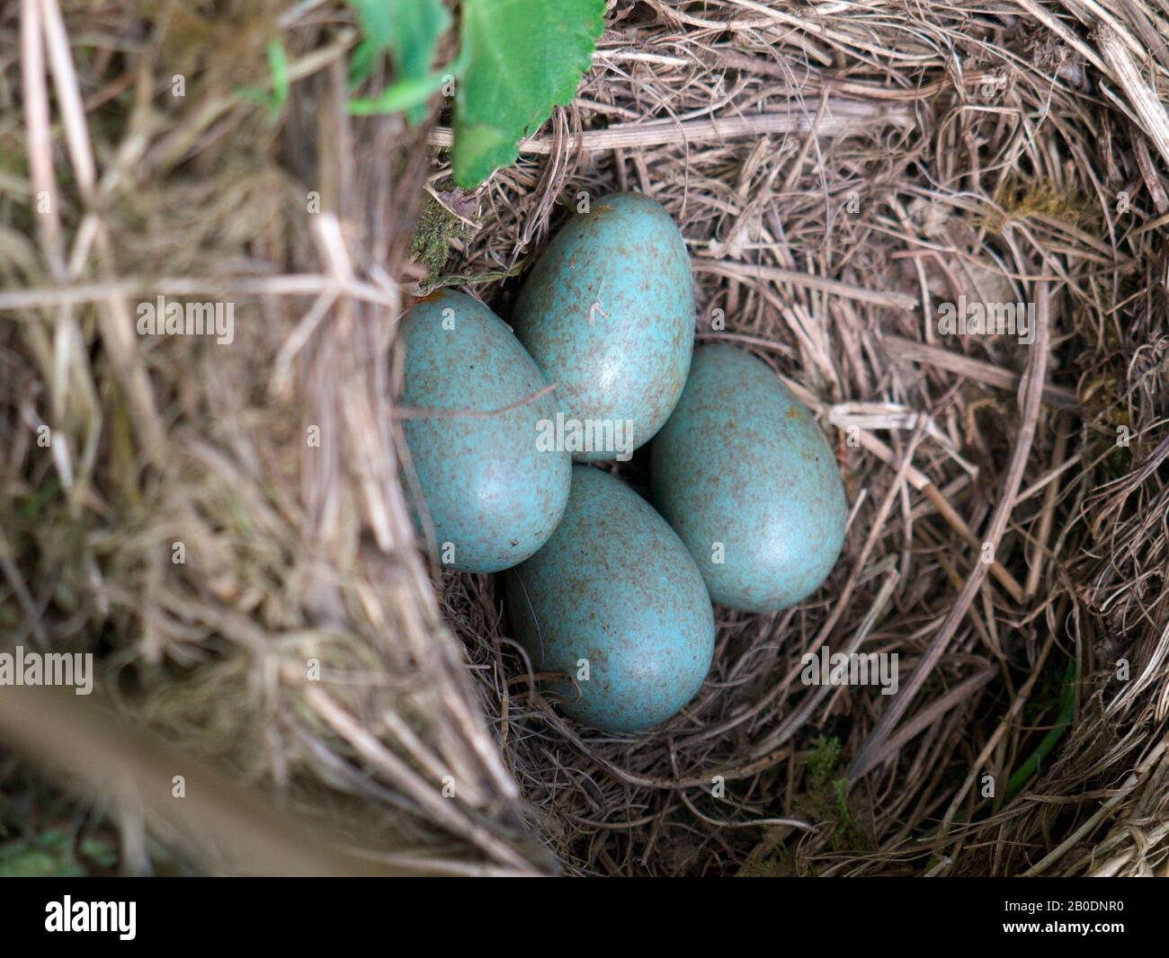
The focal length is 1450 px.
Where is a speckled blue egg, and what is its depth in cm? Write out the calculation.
Position in the image: (483, 451)
Edge pixels: (443, 290), (509, 565)
Apparent size = √((509 − 443)² + (565 − 290)²) = 283 px
Actual size ≈ 2.8 cm
Depth = focal length × actual size / apparent size = 1450 × 2.8 / 283 = 14.3 cm
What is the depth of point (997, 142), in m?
0.167
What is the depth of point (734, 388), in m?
0.163
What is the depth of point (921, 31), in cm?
16.0
